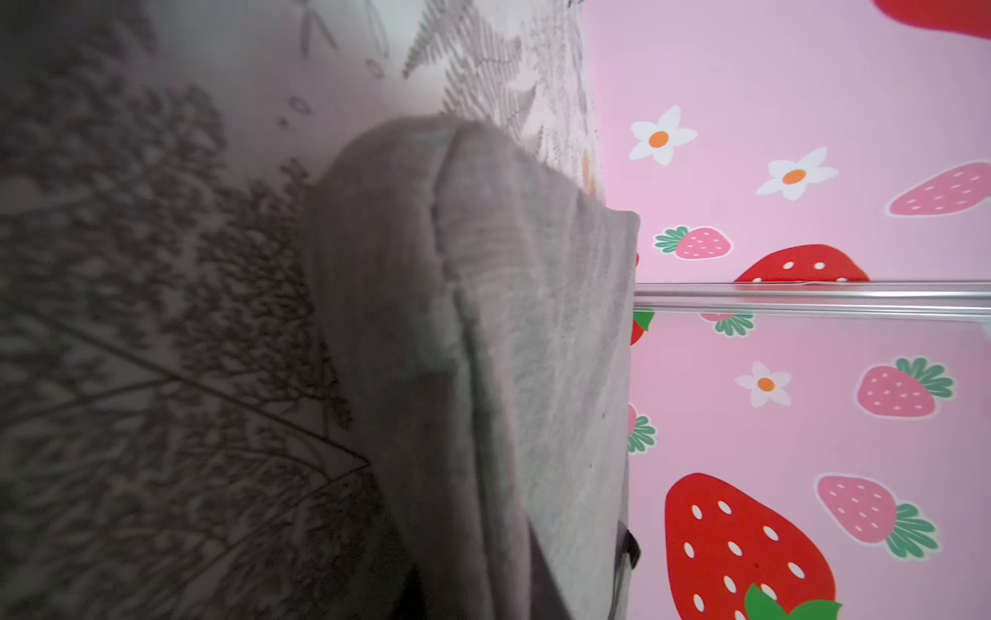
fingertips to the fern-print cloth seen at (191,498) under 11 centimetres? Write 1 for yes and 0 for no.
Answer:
1
